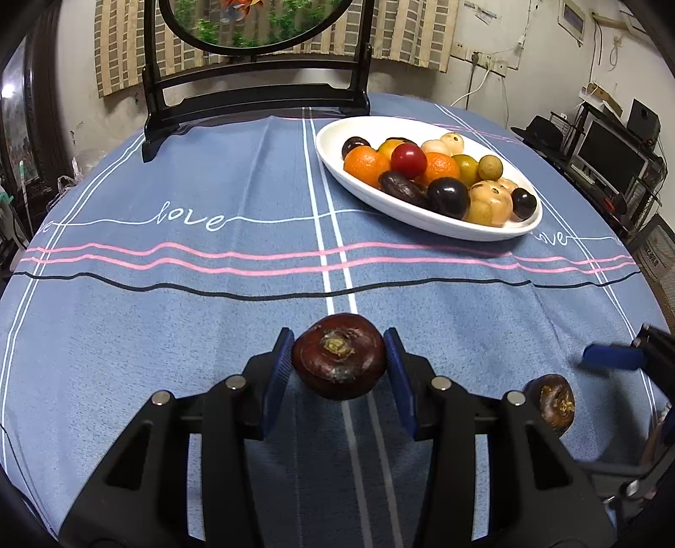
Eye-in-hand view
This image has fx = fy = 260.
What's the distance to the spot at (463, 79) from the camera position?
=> 83.0cm.
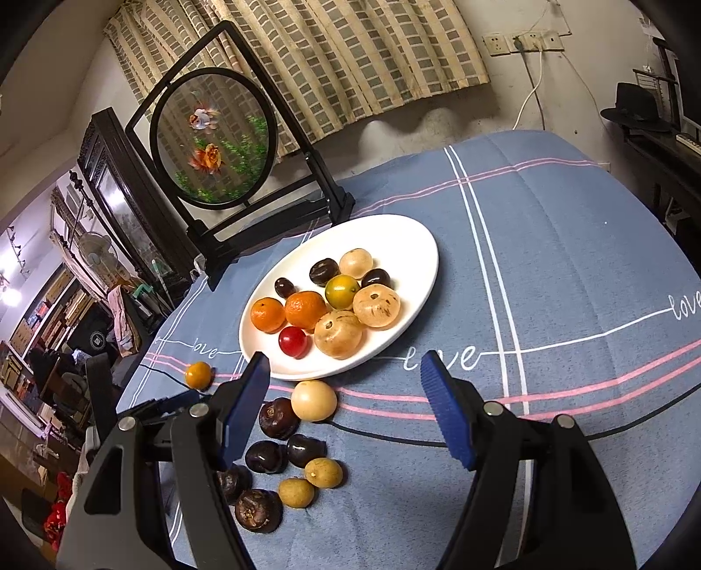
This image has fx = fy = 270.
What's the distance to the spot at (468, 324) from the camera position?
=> 20.9cm.
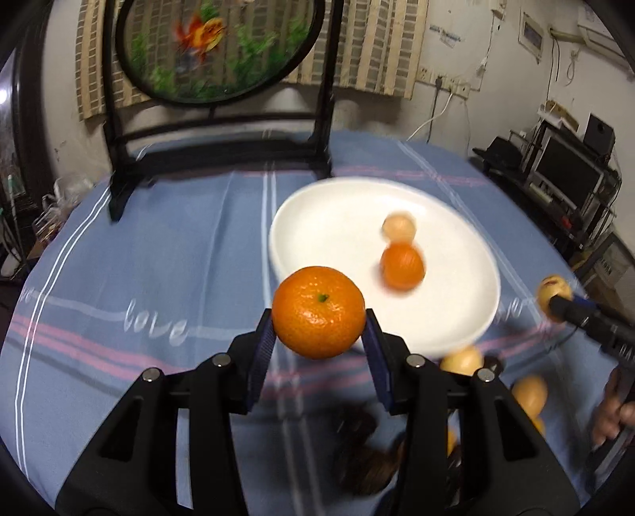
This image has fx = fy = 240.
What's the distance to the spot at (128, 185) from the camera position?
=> 30.2cm.
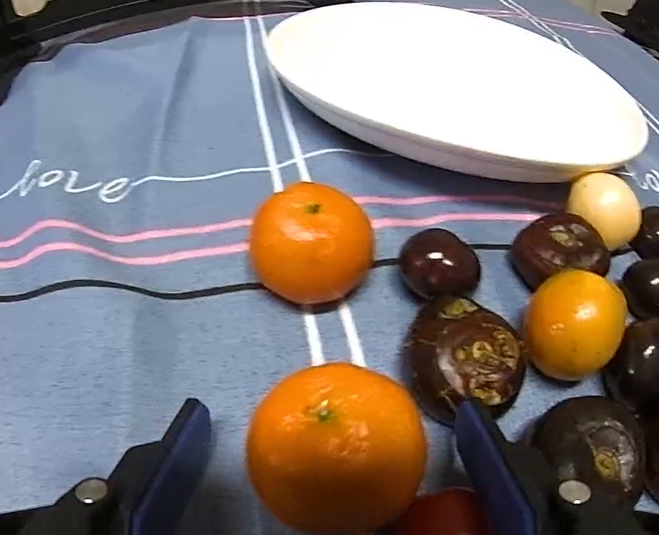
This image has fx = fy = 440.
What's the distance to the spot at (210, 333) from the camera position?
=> 14.7cm.
